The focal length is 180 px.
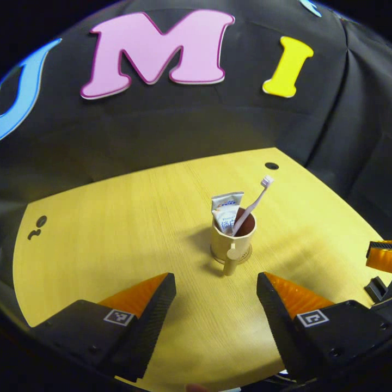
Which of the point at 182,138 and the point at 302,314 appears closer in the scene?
the point at 302,314

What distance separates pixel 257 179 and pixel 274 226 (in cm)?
21.0

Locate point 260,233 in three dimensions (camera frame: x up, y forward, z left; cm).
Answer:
(-10.1, 39.2, -15.5)

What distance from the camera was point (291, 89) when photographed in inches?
16.90

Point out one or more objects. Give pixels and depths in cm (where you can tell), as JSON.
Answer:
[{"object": "toothbrush", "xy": [253, 203]}, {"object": "small handle", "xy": [229, 260]}, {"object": "wooden desk", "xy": [114, 245], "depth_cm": 37.1}, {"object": "toothpaste", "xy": [226, 209], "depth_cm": 26.7}]

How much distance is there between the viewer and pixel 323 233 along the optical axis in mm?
372

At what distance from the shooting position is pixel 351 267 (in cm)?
28.0

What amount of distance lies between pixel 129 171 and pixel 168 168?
136mm

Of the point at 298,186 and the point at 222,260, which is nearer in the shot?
the point at 222,260

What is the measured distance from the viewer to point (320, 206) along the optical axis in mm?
449

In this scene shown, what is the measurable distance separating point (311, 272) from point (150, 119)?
0.588m

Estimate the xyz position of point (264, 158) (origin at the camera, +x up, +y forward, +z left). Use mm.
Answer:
(174, 661, -276)

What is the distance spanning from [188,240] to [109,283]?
214 mm

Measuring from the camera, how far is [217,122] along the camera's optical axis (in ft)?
1.632

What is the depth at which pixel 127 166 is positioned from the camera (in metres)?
0.538

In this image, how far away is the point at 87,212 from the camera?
0.449 m

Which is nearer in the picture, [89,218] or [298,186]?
[89,218]

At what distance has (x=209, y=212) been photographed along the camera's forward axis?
0.448 m
